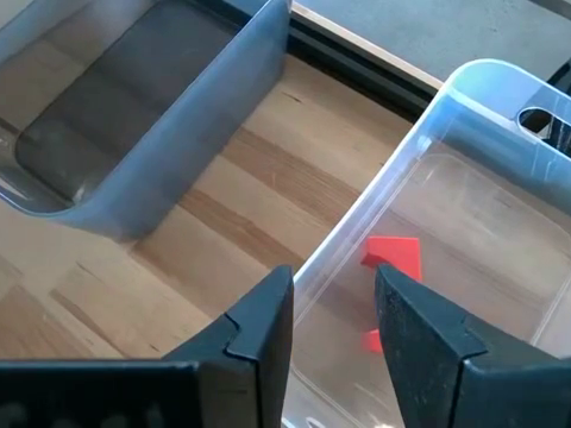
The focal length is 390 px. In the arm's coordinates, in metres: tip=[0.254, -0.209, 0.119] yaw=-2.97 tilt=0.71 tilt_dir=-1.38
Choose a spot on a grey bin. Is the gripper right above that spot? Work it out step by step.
Grey bin: pixel (127, 131)
Spot straight below the gripper: (323, 323)
Gap right in the image ~ -0.133 m
Gap up in the image ~ 0.129 m
Image right, in the arm's axes = (cos(yaw), sin(yaw)) = (cos(-2.97), sin(-2.97)) = (-0.985, -0.171)
Image up, in the arm's axes = (-sin(yaw), cos(yaw)) = (0.171, -0.985)
Move = gap right * image right + gap up * image up = -0.133 * (-0.985, -0.171) + 0.129 * (0.171, -0.985) = (0.153, -0.104) m
Target = tip + move = (0.254, -0.209) + (0.153, -0.104) = (0.407, -0.313) m
Distance to move = sqrt(0.153**2 + (-0.104)**2) = 0.185 m
Lined up (within 0.02 m)? 0.185 >= 0.02, so no
